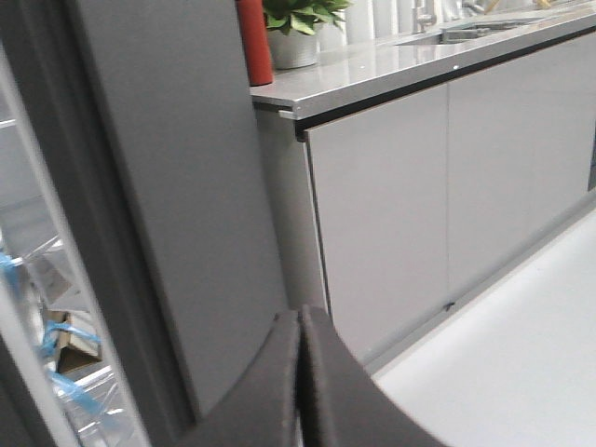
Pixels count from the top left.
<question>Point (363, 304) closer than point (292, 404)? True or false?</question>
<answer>false</answer>
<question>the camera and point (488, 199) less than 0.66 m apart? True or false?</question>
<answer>false</answer>
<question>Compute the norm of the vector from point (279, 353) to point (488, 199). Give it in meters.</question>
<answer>1.6</answer>
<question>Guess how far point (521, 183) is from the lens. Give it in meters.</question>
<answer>1.6</answer>
